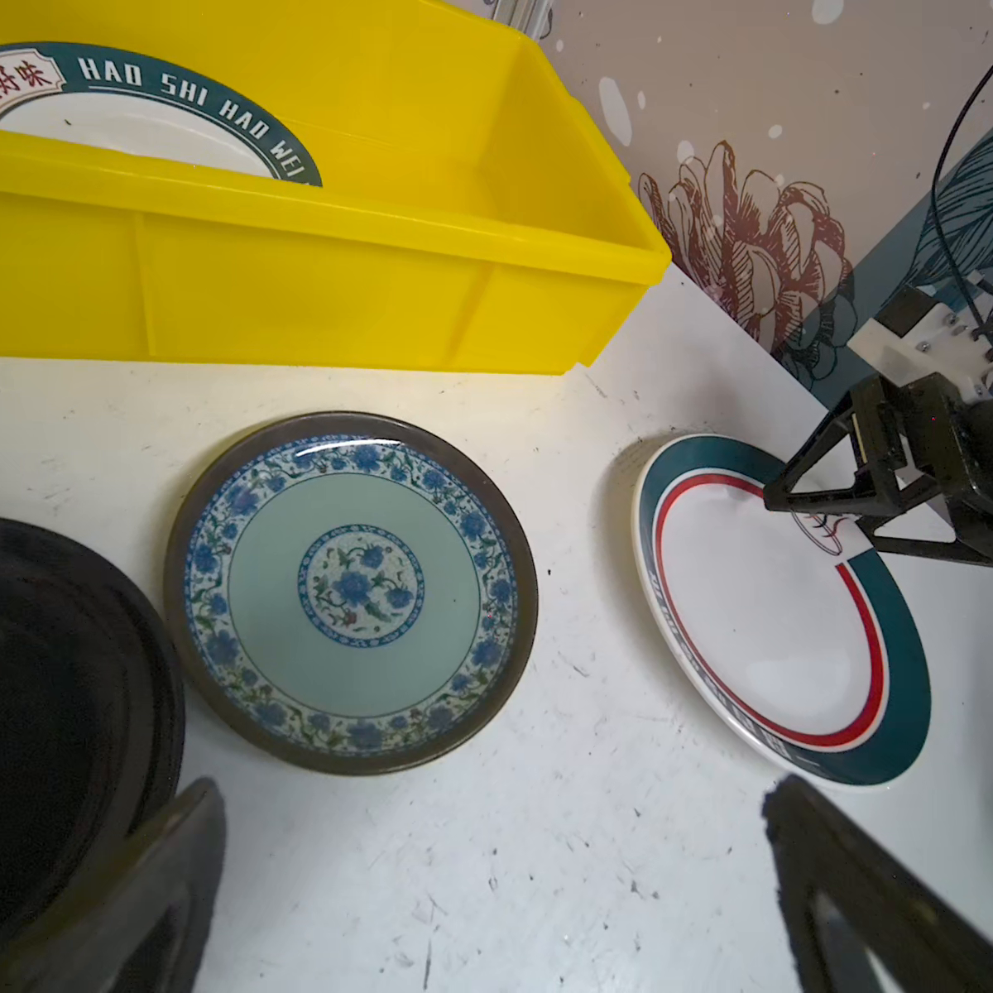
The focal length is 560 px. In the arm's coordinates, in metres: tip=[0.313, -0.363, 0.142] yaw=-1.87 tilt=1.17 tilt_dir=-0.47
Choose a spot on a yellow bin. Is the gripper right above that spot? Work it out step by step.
Yellow bin: at (221, 283)
Where the gripper would land: (348, 886)
Gap right in the picture ~ -0.093 m
Gap up in the picture ~ 0.191 m
Picture right, in the arm's axes = (cos(yaw), sin(yaw)) = (cos(-1.87), sin(-1.87)) = (-0.295, -0.956)
Picture up, in the arm's axes = (-sin(yaw), cos(yaw)) = (0.956, -0.295)
Move = gap right * picture right + gap up * picture up = -0.093 * (-0.295, -0.956) + 0.191 * (0.956, -0.295) = (0.210, 0.033) m
New position = tip + move = (0.313, -0.363) + (0.210, 0.033) = (0.523, -0.330) m
Distance to move = sqrt(0.210**2 + 0.033**2) = 0.213 m
Lined up (within 0.02 m)? 0.213 >= 0.02, so no
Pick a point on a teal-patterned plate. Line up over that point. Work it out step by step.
Teal-patterned plate: at (348, 594)
Where the gripper would land: (348, 886)
Gap right in the picture ~ -0.016 m
Gap up in the picture ~ 0.096 m
Picture right, in the arm's axes = (cos(yaw), sin(yaw)) = (cos(-1.87), sin(-1.87)) = (-0.295, -0.956)
Picture up, in the arm's axes = (-sin(yaw), cos(yaw)) = (0.956, -0.295)
Move = gap right * picture right + gap up * picture up = -0.016 * (-0.295, -0.956) + 0.096 * (0.956, -0.295) = (0.096, -0.013) m
New position = tip + move = (0.313, -0.363) + (0.096, -0.013) = (0.409, -0.376) m
Distance to move = sqrt(0.096**2 + (-0.013)**2) = 0.097 m
Lined up already (within 0.02 m)? 0.097 >= 0.02, so no
